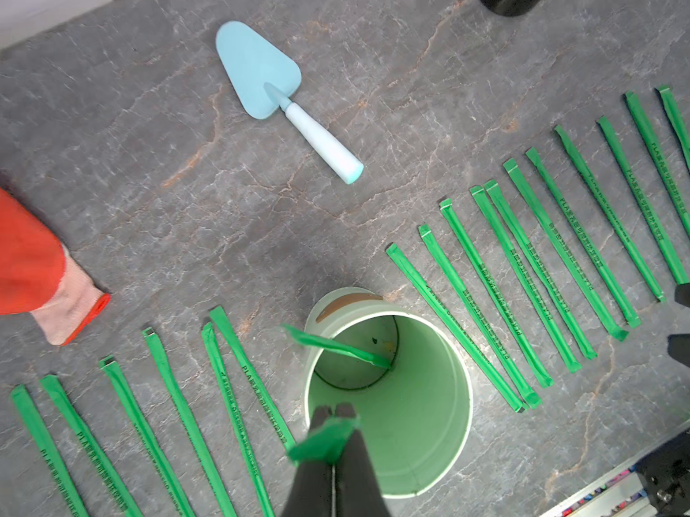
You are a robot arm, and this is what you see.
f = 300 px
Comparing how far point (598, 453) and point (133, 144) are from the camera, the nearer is point (133, 144).
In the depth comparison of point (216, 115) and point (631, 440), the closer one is point (216, 115).
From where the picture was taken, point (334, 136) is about 33.6 centimetres away.
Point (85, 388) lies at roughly 29.8 centimetres from the camera.
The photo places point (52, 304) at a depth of 28.7 centimetres.
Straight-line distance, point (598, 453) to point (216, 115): 57.7 centimetres.
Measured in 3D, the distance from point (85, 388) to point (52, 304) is 8.9 centimetres.
